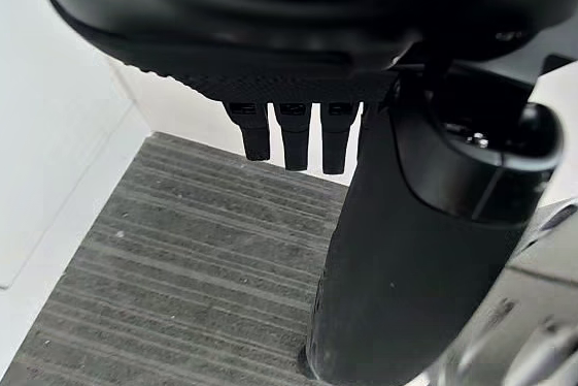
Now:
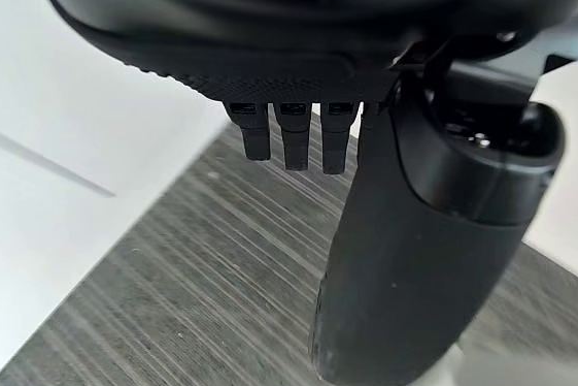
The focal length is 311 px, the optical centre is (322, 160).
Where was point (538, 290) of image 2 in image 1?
hidden
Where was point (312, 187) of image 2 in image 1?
[231, 216]
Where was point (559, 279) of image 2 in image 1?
hidden
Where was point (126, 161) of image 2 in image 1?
[10, 249]
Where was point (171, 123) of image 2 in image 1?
[56, 193]
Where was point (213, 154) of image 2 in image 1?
[115, 214]
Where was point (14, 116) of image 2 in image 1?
out of view
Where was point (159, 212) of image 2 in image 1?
[64, 295]
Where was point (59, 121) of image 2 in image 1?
out of view
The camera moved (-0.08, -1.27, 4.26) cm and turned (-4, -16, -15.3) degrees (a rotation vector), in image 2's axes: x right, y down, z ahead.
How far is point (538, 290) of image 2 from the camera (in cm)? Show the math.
Same point in image 1: hidden, so can't triangulate
Estimated depth ≈ 52.4 cm
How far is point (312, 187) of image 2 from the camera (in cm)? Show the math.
Same point in image 1: (231, 216)
Lens distortion: small
Corrected for the turn = (231, 216) rotated by (4, 16, 15.3) degrees = (312, 179)
Shift in y = 179 - 187 = -8 px, too small to triangulate
Estimated depth ≈ 59.6 cm
